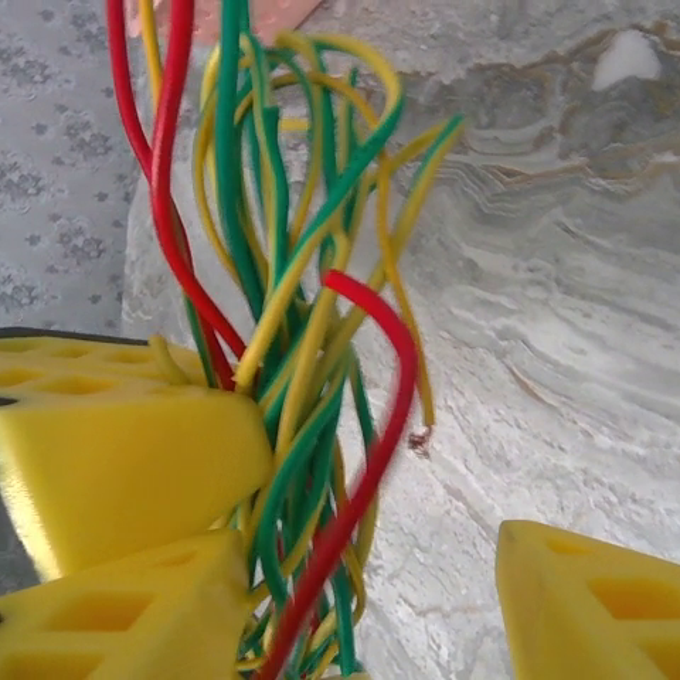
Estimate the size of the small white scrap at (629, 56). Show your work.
Physical size ~ 1.7 cm
Opposite edges: (597, 63), (654, 51)
Size in the image = sqrt((654 - 597)**2 + (63 - 51)**2) = 58 px
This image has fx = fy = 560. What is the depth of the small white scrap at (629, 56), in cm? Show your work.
Depth = focal length * physical size / size in the image = 560 * 1.7 / 58 = 16.4 cm
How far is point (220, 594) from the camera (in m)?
0.081
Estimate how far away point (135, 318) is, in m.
0.549
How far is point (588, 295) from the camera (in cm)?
18.5
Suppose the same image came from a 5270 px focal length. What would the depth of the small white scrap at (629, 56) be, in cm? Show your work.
Depth = focal length * physical size / size in the image = 5270 * 1.7 / 58 = 154.5 cm
